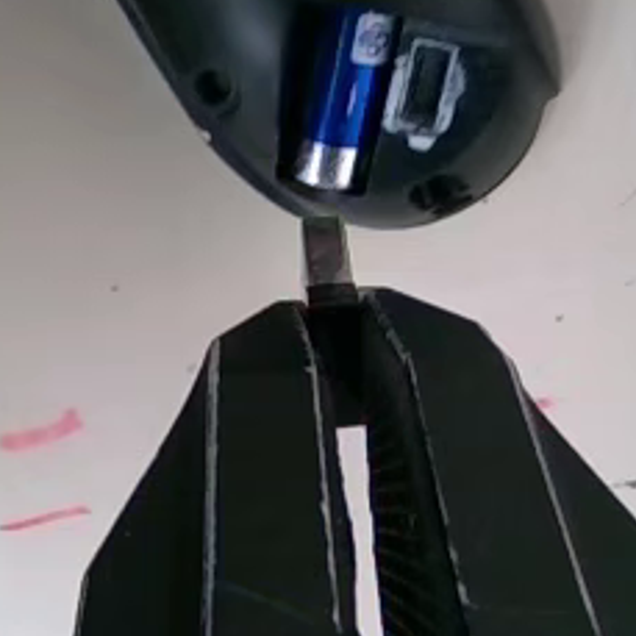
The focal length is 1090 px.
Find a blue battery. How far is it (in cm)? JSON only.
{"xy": [356, 34], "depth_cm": 16.8}
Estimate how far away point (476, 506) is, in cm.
6.7
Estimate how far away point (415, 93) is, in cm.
17.1
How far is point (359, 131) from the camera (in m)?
0.174
